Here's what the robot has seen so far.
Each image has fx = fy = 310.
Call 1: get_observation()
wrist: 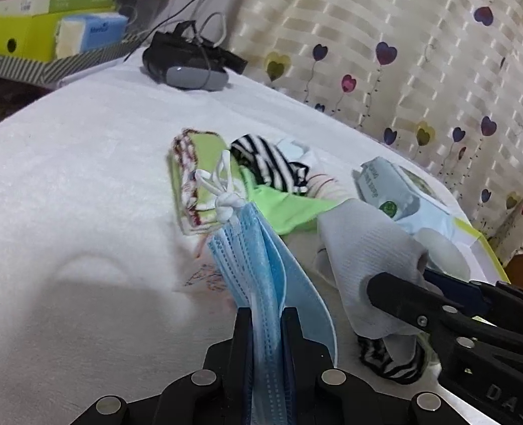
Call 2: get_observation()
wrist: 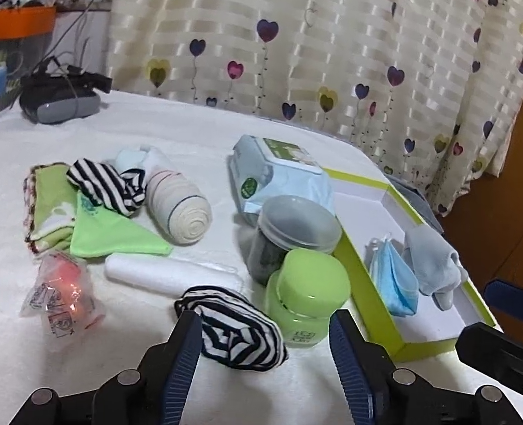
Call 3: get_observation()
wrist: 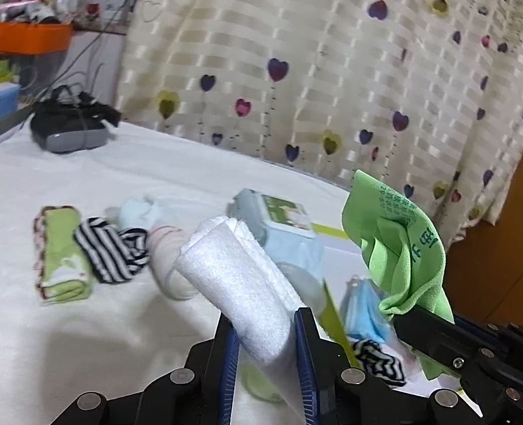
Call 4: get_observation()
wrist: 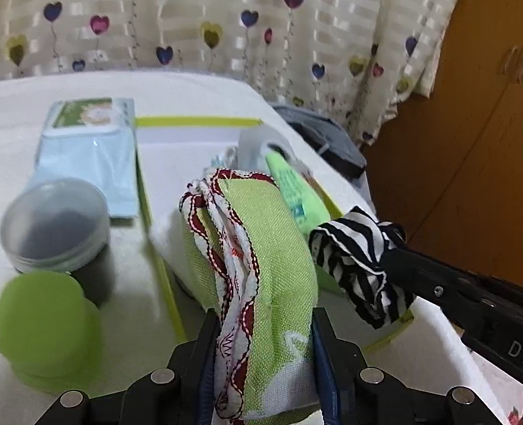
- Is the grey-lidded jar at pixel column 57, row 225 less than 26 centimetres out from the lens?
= yes
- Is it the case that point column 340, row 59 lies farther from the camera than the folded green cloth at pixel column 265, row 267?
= yes
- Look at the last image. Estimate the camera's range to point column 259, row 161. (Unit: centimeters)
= 23.7
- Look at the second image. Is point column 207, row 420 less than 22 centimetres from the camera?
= yes
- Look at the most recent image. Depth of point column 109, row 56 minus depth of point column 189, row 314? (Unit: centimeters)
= 42.5
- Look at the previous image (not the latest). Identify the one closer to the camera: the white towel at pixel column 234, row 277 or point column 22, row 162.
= white towel at pixel column 234, row 277
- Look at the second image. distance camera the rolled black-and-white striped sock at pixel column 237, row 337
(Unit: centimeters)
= 18.1
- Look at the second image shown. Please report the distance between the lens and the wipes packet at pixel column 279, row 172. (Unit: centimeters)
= 29.9
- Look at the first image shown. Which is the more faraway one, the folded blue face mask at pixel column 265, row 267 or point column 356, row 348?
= point column 356, row 348
